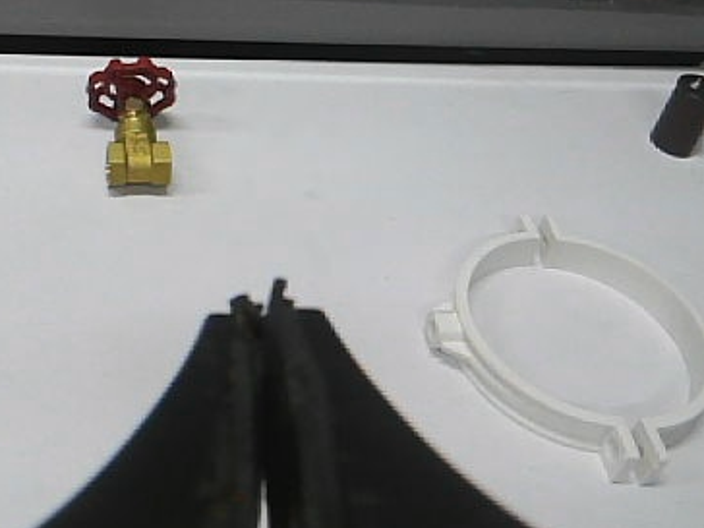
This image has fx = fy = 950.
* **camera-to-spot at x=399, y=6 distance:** 0.63 meters
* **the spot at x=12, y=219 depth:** 0.48 meters
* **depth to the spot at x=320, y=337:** 0.12 meters
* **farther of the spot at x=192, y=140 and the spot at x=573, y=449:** the spot at x=192, y=140
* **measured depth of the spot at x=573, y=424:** 0.45 meters
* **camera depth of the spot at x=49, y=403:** 0.41 meters
